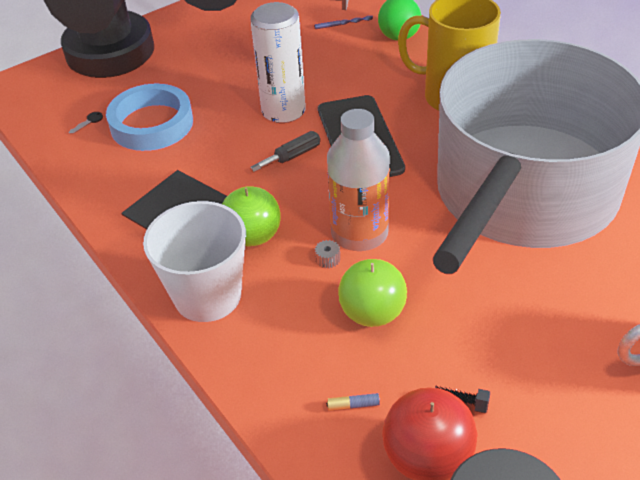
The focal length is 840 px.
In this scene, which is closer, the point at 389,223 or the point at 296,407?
the point at 296,407

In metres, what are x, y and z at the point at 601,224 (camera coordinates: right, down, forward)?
(0.281, -0.015, 0.841)

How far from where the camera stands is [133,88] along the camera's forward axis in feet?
3.352

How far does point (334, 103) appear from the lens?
100.7 cm

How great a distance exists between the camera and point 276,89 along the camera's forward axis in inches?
37.75

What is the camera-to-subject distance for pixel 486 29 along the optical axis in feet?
3.007

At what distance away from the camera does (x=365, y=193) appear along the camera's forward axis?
791 millimetres

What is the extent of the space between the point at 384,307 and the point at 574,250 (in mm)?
221

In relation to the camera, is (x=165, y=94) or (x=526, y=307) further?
(x=165, y=94)

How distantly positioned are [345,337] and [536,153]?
1.073 feet

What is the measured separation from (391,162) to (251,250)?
19.1 cm

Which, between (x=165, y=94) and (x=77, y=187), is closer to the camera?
(x=77, y=187)

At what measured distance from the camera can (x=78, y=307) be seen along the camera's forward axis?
1.710 meters

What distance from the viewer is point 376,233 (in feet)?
2.740

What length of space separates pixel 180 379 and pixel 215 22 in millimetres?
705

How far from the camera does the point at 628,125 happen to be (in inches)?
33.89

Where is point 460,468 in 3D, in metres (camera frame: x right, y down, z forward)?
(0.095, 0.155, 0.570)
